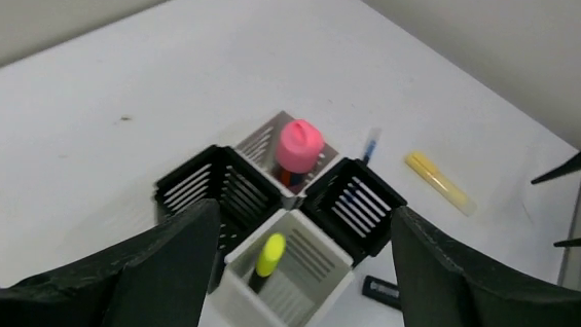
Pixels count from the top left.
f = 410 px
how far to the pink highlighter at (301, 143) from the fingertips
Give it in cm.
Answer:
roughly 22.4 cm
Is the yellow highlighter at (418, 162) less than 80 cm from where the fingers end? Reply YES or NO.
Answer:
YES.
